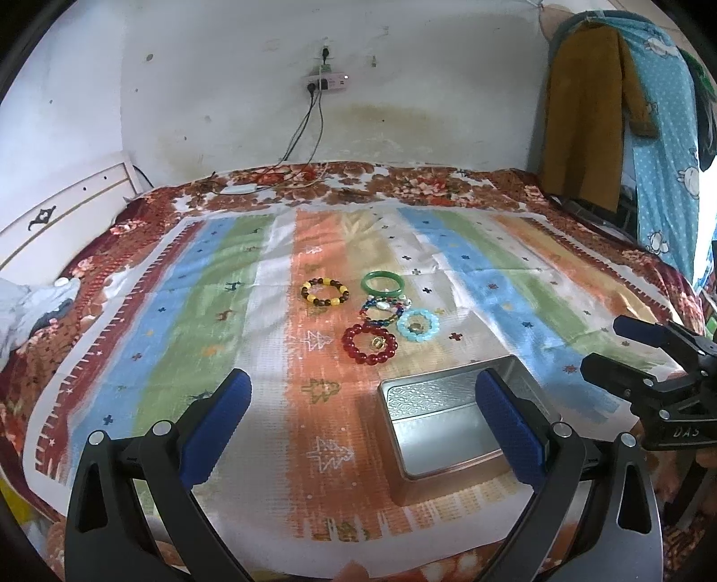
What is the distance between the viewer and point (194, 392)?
0.262 metres

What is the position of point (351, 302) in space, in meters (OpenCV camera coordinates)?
(-0.019, 0.010, 0.435)

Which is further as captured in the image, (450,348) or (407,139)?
(407,139)

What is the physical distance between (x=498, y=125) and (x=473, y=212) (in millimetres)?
666

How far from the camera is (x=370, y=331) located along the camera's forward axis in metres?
0.378

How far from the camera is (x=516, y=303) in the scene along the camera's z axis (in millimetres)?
450

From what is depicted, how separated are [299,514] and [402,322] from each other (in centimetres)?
29.0

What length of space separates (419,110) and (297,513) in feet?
4.403

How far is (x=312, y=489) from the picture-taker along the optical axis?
0.620 ft

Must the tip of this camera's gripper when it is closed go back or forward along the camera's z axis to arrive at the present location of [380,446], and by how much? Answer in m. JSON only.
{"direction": "forward", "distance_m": 0.098}

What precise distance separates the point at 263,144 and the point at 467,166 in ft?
3.149

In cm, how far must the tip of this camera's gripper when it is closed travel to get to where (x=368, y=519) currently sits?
15.0

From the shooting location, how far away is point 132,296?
412mm

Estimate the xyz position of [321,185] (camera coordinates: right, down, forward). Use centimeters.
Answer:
(-15.7, -41.6, 97.4)

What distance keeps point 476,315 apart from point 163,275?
61.3 cm

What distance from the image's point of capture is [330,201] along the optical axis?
2.885ft

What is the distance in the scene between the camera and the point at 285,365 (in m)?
0.316

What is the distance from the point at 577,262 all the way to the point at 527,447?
82.6cm

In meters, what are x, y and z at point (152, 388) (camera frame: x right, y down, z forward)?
(-0.261, 0.115, 0.253)

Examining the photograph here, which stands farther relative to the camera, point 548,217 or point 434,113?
point 434,113

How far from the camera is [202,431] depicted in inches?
2.60

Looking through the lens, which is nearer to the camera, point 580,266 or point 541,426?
point 541,426

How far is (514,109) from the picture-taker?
3.365 feet

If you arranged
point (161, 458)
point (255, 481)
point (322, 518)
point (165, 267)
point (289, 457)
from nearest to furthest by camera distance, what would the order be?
point (161, 458)
point (322, 518)
point (255, 481)
point (289, 457)
point (165, 267)

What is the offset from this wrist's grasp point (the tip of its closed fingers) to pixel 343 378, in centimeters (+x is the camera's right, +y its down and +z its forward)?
(-2.3, 6.1, 17.8)

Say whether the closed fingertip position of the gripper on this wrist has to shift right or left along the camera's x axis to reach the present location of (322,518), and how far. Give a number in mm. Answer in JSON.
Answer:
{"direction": "left", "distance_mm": 33}

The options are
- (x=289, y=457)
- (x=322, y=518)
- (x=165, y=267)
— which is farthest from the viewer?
(x=165, y=267)
